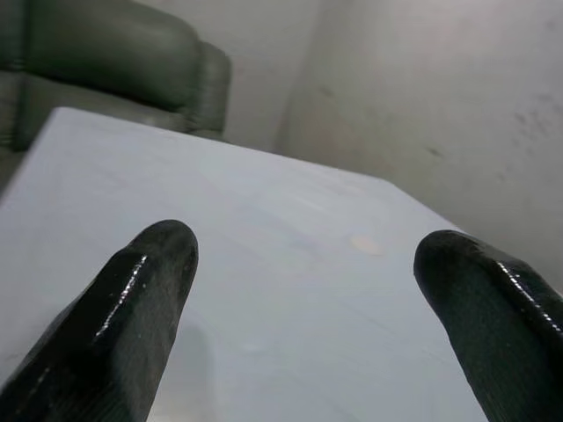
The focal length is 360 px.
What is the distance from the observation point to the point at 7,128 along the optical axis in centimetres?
96.4

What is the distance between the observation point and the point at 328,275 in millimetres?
364

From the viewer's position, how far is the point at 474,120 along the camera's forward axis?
0.907m

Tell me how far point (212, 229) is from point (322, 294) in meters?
0.130

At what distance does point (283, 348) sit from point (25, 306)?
0.522 feet

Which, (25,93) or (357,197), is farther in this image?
(25,93)

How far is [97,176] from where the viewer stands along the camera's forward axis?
0.393 m

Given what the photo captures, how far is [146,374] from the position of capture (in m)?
0.070

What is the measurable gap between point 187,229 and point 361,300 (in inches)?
10.78

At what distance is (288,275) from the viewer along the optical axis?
33.6cm

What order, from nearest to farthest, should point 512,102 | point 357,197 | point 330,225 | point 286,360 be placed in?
point 286,360
point 330,225
point 357,197
point 512,102

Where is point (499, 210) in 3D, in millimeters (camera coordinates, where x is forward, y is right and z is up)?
(853, 523, 2)

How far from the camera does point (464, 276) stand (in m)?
0.081

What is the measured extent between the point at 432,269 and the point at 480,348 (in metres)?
0.023

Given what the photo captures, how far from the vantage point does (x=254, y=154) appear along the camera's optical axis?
0.725m

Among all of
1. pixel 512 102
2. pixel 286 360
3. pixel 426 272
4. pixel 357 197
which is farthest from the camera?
pixel 512 102

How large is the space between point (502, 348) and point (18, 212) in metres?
0.333

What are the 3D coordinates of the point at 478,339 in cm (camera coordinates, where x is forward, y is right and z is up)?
(7.6, 4.2, -2.8)

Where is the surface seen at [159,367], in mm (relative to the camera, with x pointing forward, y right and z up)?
(79, -28, -35)

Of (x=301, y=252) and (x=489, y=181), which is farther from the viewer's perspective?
(x=489, y=181)

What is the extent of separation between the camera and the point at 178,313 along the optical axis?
8.9 cm

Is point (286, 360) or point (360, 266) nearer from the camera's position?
point (286, 360)

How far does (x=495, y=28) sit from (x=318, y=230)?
0.812 metres
